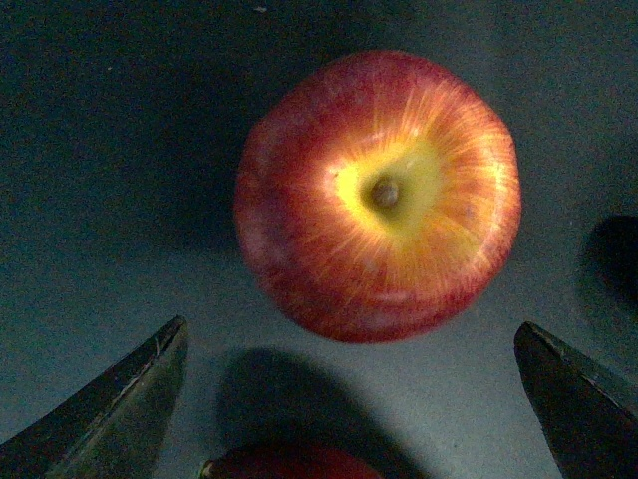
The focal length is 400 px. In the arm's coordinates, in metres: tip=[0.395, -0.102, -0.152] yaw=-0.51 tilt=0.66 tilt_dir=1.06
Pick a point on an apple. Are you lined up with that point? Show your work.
Apple: at (379, 195)
Spot straight below the gripper: (350, 333)
Offset right in the image ≈ 0.006 m
Offset up in the image ≈ 0.033 m
Image right, in the arm's axes = (cos(yaw), sin(yaw)) = (cos(-0.51), sin(-0.51)) = (0.873, -0.488)
Image up, in the arm's axes = (-sin(yaw), cos(yaw)) = (0.488, 0.873)
Move = offset right × image right + offset up × image up = 0.006 × (0.873, -0.488) + 0.033 × (0.488, 0.873) = (0.021, 0.026) m
New position = tip + move = (0.395, -0.102) + (0.021, 0.026) = (0.416, -0.076) m
Length of the move = √(0.021² + 0.026²) = 0.033 m
Lined up (within 0.02 m)? 0.033 ≥ 0.02, so no
